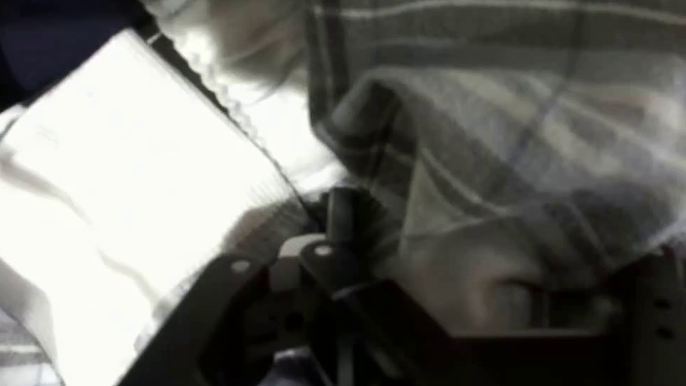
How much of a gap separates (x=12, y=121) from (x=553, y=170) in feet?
0.619

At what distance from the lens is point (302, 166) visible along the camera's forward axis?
17.6 cm

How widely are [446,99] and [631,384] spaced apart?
0.066m

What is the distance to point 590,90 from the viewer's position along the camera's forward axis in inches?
4.25

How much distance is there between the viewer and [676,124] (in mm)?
102

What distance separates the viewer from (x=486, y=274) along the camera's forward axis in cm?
11.0

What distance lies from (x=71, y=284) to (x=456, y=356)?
0.165m

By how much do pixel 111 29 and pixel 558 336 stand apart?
176 mm

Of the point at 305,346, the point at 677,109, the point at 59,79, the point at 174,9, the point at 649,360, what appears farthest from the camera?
the point at 59,79

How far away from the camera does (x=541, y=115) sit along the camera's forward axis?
109mm

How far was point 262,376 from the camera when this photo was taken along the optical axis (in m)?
0.121

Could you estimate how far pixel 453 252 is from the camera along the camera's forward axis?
0.371ft

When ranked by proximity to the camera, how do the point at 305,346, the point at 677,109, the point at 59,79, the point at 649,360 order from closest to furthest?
the point at 649,360 → the point at 677,109 → the point at 305,346 → the point at 59,79

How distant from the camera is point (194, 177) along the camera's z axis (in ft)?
0.610

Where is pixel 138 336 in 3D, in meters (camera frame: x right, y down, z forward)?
(-0.074, 0.052, 0.194)

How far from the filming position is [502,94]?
113 mm

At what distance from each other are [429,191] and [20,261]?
16.2 cm

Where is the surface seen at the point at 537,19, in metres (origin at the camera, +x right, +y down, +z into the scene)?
(0.044, -0.039, 0.114)

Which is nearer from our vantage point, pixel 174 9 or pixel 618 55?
pixel 618 55

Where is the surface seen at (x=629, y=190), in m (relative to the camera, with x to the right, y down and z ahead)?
(0.058, -0.001, 0.103)

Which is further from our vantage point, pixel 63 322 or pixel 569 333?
pixel 63 322

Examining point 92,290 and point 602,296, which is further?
point 92,290

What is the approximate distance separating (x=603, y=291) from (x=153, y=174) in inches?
5.86
